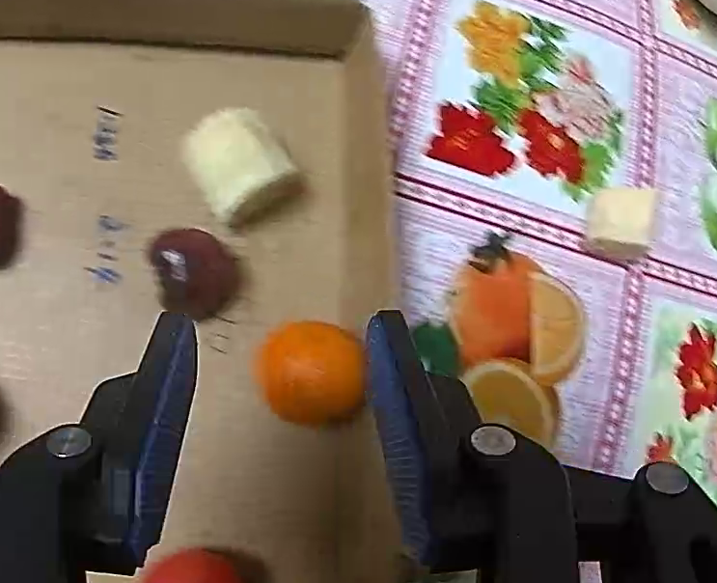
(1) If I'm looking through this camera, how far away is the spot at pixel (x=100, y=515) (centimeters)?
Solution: 7.1 centimeters, roughly.
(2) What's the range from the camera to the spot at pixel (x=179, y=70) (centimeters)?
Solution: Looks like 22.3 centimeters.
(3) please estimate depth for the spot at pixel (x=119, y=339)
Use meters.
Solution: 0.200 meters or so.
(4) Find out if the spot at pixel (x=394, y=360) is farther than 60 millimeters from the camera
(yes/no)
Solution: Yes.
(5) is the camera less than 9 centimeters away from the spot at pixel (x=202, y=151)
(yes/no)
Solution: No.
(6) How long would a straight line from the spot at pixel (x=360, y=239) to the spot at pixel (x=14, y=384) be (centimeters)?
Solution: The distance is about 13.7 centimeters.
